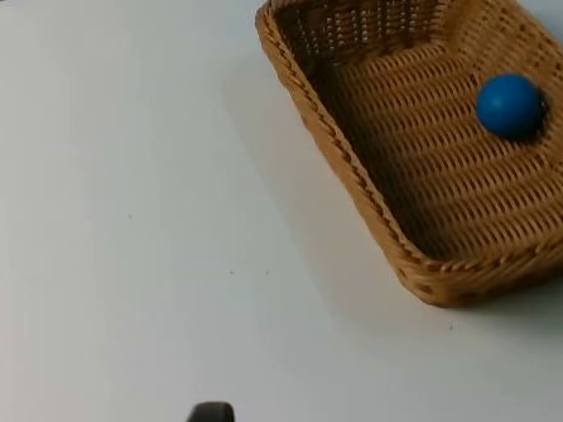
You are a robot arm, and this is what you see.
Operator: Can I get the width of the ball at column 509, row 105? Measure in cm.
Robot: 5.1 cm
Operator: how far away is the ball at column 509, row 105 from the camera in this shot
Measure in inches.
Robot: 22.2 in
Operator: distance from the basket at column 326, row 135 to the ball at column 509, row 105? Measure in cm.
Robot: 15.2 cm
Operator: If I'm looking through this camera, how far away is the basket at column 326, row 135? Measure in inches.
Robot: 19.8 in
